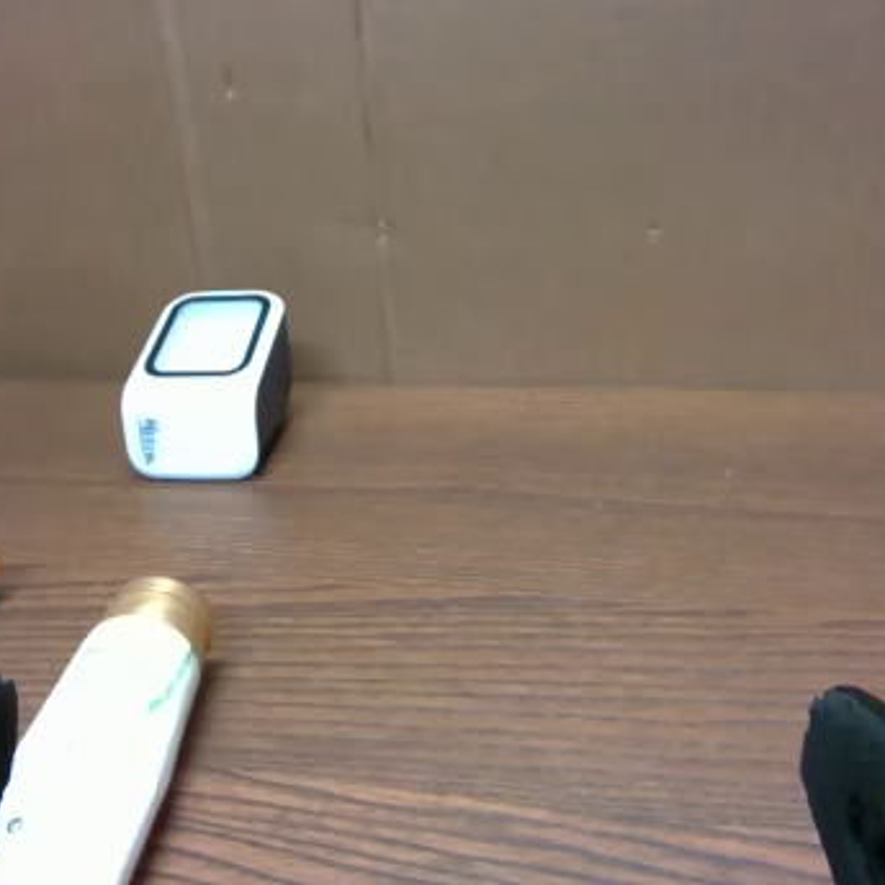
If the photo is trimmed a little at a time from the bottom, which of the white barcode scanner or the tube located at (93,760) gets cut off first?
the tube

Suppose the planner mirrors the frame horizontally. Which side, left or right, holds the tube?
right

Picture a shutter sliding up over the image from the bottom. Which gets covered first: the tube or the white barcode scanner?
the tube

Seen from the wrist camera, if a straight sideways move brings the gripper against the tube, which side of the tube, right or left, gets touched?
right

